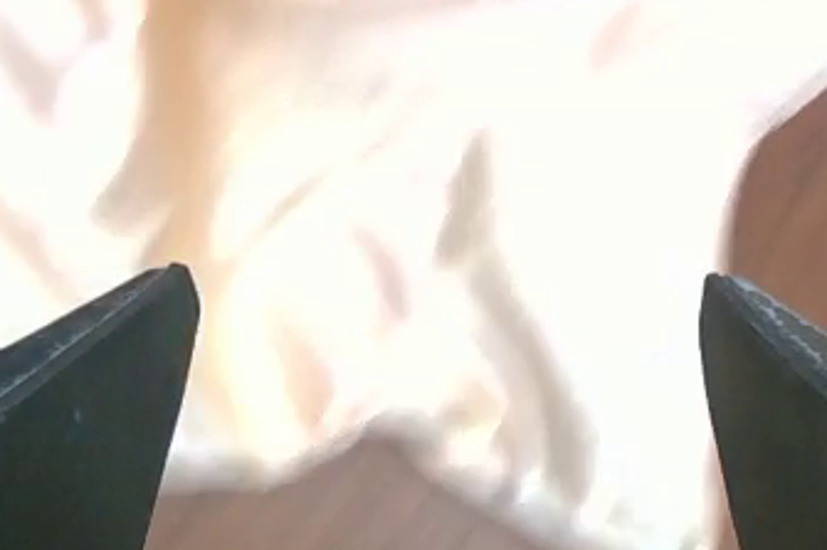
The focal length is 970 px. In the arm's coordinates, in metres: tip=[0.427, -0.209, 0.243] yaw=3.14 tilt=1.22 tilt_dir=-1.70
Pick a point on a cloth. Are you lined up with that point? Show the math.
Cloth: pixel (319, 23)
Where the gripper would land if it went straight down: (265, 409)
Gap right in the picture ≈ 0.010 m
Gap up in the picture ≈ 0.153 m
Picture right, in the arm's axes = (cos(yaw), sin(yaw)) = (cos(3.14), sin(3.14)) = (-1.000, 0.002)
Picture up, in the arm's axes = (-sin(yaw), cos(yaw)) = (-0.002, -1.000)
Move = gap right · picture right + gap up · picture up = 0.010 · (-1.000, 0.002) + 0.153 · (-0.002, -1.000) = (-0.010, -0.153) m
Goal = tip + move = (0.427, -0.209) + (-0.010, -0.153) = (0.417, -0.362) m
Distance to move = √((-0.010)² + (-0.153)²) = 0.153 m
Lined up (within 0.02 m)? 0.153 ≥ 0.02, so no
